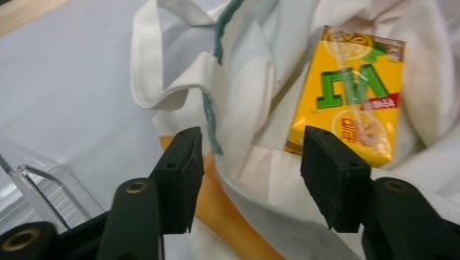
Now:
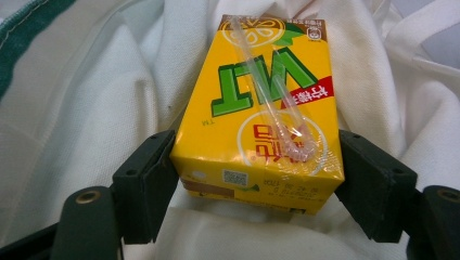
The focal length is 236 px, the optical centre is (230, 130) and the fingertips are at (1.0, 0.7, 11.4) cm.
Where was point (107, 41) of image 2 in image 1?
[246, 30]
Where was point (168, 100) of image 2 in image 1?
[279, 76]
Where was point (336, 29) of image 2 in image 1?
[413, 34]
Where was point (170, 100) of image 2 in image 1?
[280, 77]
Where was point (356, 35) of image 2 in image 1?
[429, 41]
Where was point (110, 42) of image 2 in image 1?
[247, 31]
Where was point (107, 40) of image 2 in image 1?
[246, 29]
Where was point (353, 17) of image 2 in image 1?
[429, 26]
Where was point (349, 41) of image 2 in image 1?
[422, 45]
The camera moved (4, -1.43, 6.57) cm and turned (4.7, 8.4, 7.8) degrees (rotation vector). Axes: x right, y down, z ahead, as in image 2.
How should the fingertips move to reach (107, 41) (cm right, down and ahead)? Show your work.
In image 1: (246, 30)
Lens distortion: small
Without the rotation = (246, 30) rotated by (-4.7, -8.4, -7.8) degrees = (199, 53)
Shift in x = 199 - 107 = 92 px
Pixels from centre = 199 - 230 = -31 px
Depth = (focal length × move right - pixels from centre × move ahead) / shift = (236 × 4 - (-31) × 6.57) / 92 = (944 - (-203.67)) / 92 = 1147.67 / 92 = 12.5 cm
Right of the camera = (x - centre x) × depth / focal length = (107 - 230) × 12.5 / 236 = -6.5 cm
Down from the camera = (y - centre y) × depth / focal length = (41 - 130) × 12.5 / 236 = -4.7 cm
Offset = (right, down, depth) - fingertips = (-6.5, -4.7, 12.5) - (1.0, 0.7, 11.4) = (-7.5, -5.4, 1.1) cm
If I closed now, would that point be between the fingertips? no
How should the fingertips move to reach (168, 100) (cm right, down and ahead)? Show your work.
In image 1: (279, 76)
Lens distortion: small
Without the rotation = (279, 76) rotated by (-4.7, -8.4, -7.8) degrees = (237, 93)
Shift in x = 237 - 168 = 69 px
Pixels from centre = 237 - 230 = 7 px
Depth = (focal length × move right - pixels from centre × move ahead) / shift = (236 × 4 - 7 × 6.57) / 69 = (944 - 45.99) / 69 = 898.01 / 69 = 13.0 cm
Right of the camera = (x - centre x) × depth / focal length = (168 - 230) × 13.0 / 236 = -3.4 cm
Down from the camera = (y - centre y) × depth / focal length = (100 - 130) × 13.0 / 236 = -1.7 cm
Offset = (right, down, depth) - fingertips = (-3.4, -1.7, 13.0) - (1.0, 0.7, 11.4) = (-4.4, -2.4, 1.6) cm
If I closed now, would that point be between the fingertips? no
